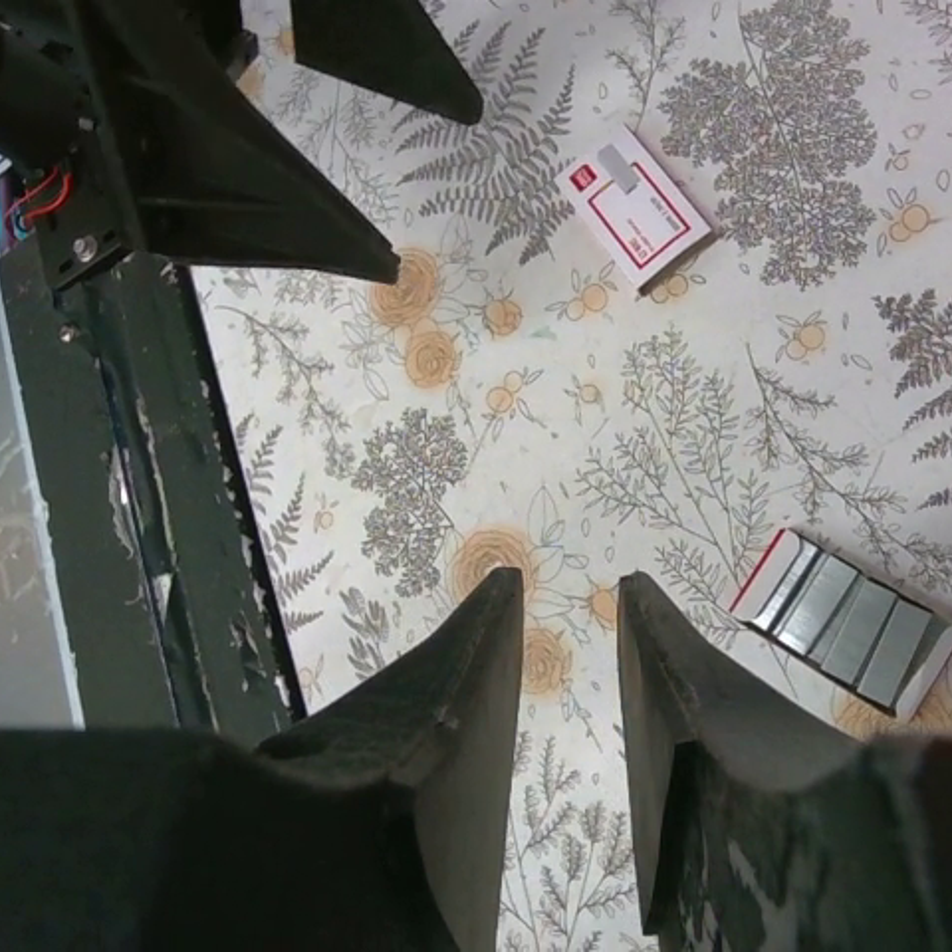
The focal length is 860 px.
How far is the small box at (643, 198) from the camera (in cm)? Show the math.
True span ≈ 3.8 cm
Opposite edges: (598, 236), (668, 178)
Apparent span = √((668 − 598)² + (236 − 178)²) = 91 px
Distance = focal length × true span / apparent span = 860 × 3.8 / 91 = 35.9 cm
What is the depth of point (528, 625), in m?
0.360
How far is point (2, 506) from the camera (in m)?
0.479
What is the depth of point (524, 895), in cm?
34.1
